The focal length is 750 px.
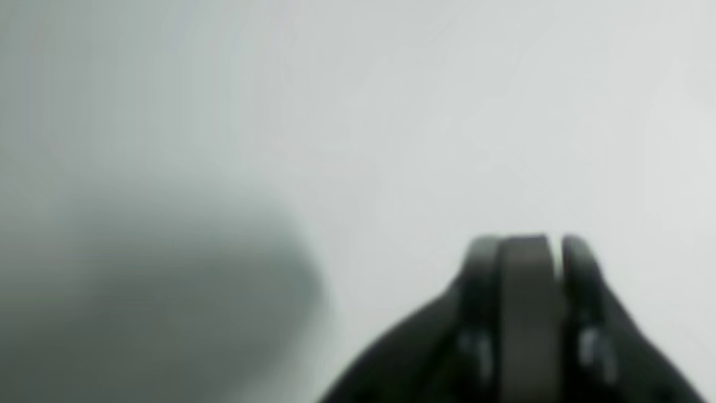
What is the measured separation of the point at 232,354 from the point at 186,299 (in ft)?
0.057

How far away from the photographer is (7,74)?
8.33 inches

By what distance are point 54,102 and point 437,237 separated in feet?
0.330

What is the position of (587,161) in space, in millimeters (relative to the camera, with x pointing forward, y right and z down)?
(173, 54, -10)

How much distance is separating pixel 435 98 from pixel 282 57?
0.127ft

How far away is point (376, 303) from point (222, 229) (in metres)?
0.042

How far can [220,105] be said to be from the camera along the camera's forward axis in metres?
0.197

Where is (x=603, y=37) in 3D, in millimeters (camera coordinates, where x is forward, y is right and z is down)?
(176, 58, -39)

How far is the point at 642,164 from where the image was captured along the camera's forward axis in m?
0.169

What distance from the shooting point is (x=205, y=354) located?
0.622 ft

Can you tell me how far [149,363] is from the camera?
193 millimetres

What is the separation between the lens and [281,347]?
0.185 meters

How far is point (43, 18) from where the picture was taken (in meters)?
0.211

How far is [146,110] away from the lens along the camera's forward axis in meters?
0.202

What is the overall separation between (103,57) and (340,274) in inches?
3.14

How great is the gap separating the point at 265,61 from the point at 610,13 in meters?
0.084

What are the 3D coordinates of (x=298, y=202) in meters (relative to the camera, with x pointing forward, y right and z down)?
(0.189, -0.013, 0.001)

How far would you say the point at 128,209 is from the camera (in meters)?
0.199
